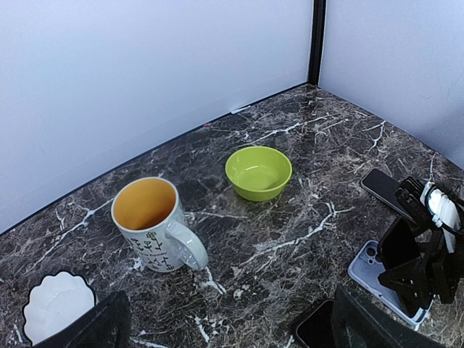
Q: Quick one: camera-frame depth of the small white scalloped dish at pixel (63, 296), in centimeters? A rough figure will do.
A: approx. 30 centimeters
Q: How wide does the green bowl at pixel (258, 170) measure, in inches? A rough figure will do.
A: approx. 4 inches
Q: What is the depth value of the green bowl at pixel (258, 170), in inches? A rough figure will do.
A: approx. 18 inches
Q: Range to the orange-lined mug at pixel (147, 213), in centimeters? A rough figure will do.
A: approx. 34 centimeters
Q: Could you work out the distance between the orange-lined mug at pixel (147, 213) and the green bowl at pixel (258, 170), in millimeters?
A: approx. 222 millimeters
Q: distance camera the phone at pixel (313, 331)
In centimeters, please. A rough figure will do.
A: approx. 26 centimeters
